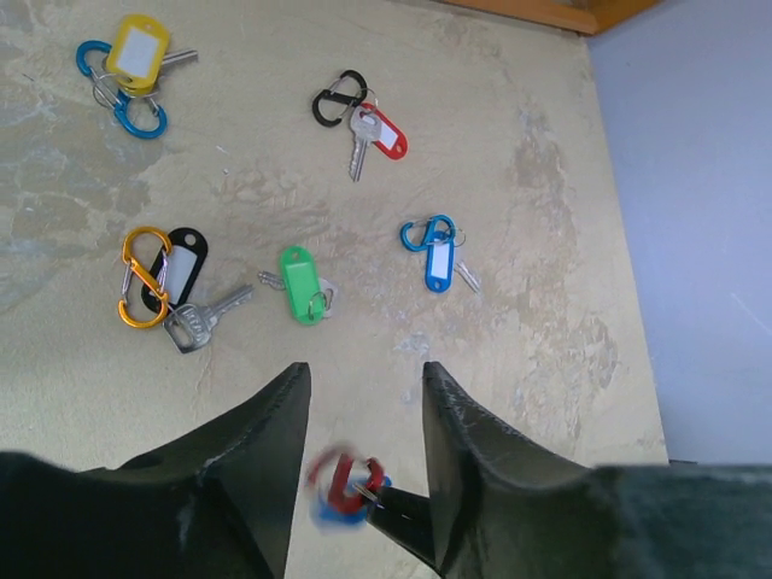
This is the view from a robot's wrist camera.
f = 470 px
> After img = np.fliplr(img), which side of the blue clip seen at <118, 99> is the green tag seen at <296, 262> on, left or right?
left
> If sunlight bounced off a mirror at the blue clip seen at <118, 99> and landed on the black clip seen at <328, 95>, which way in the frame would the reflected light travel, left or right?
right
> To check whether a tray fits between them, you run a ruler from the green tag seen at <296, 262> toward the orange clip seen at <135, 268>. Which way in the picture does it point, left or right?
left
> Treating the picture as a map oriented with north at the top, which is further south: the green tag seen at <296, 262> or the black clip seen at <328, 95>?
the green tag
